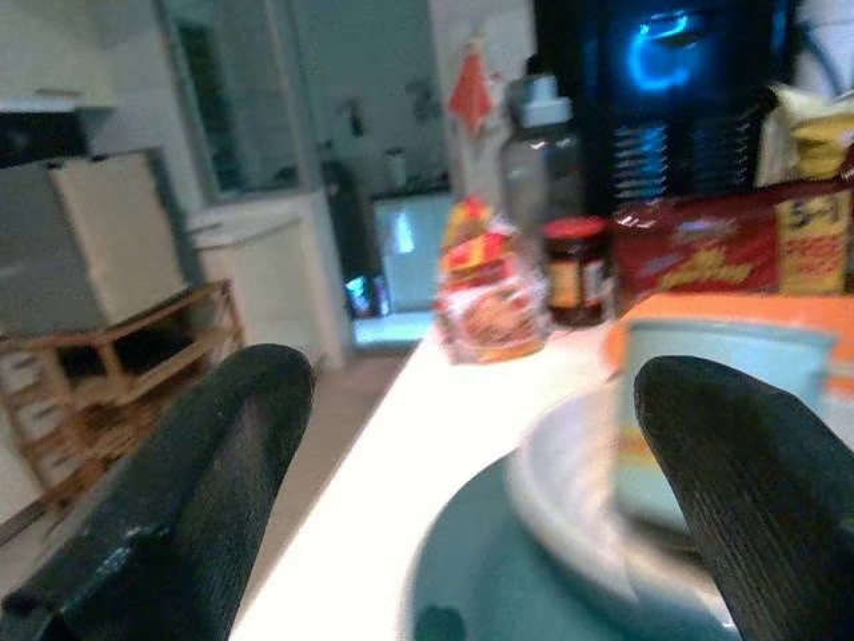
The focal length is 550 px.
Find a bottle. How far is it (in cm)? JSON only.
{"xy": [541, 156], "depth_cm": 57.3}
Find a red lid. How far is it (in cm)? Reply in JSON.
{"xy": [565, 227], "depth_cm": 54.7}
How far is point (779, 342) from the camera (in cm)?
20.1
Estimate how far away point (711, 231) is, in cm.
45.6
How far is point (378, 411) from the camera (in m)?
0.45
